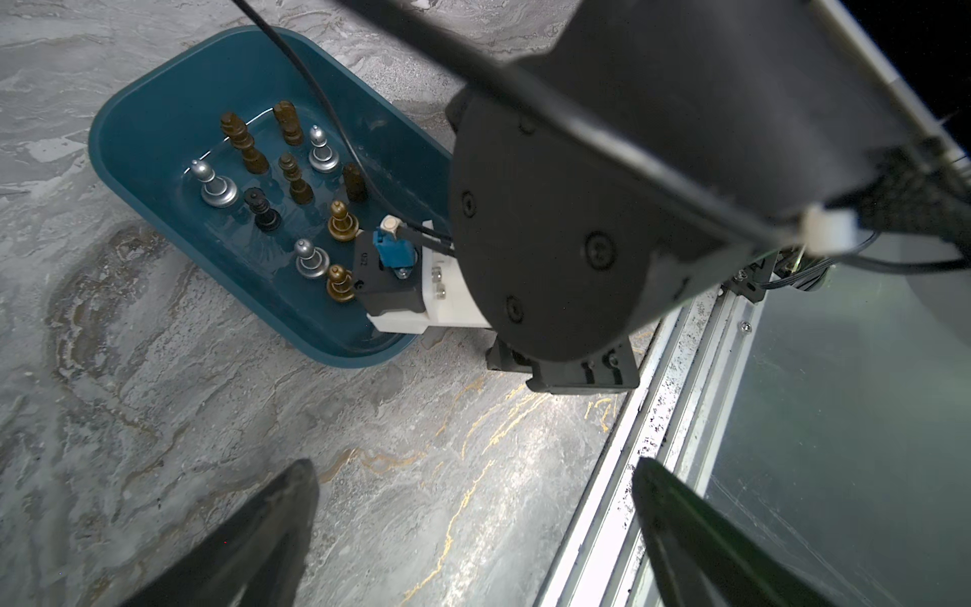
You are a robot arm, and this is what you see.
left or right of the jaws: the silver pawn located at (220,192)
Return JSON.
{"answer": "left"}
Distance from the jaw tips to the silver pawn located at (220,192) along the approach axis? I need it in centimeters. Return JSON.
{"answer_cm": 20.2}
